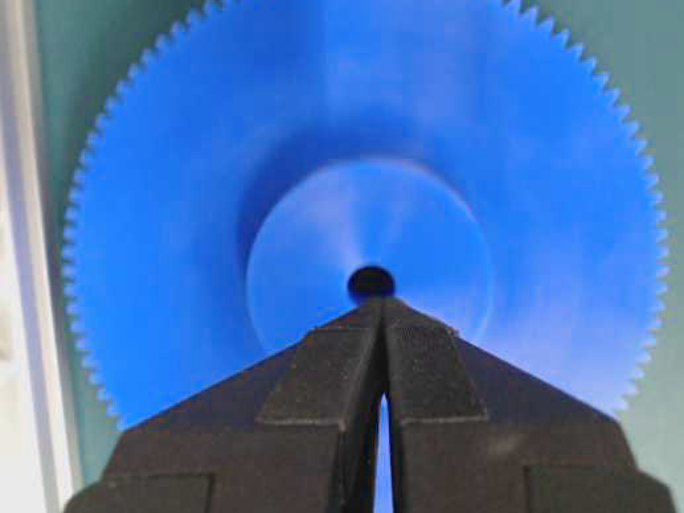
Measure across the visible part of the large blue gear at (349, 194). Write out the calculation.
True span ≈ 14.9 cm
Opposite edges: (72, 203), (651, 185)
Apparent span = sqrt((651 - 72)^2 + (203 - 185)^2) = 579 px
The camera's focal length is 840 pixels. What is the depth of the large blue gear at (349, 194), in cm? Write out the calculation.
Distance = focal length * true span / apparent span = 840 * 14.9 / 579 = 21.6 cm
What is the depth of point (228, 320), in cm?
22.1
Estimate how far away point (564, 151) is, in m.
0.217
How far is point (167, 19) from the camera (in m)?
0.216
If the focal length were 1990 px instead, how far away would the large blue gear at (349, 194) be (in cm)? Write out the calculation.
Distance = focal length * true span / apparent span = 1990 * 14.9 / 579 = 51.2 cm
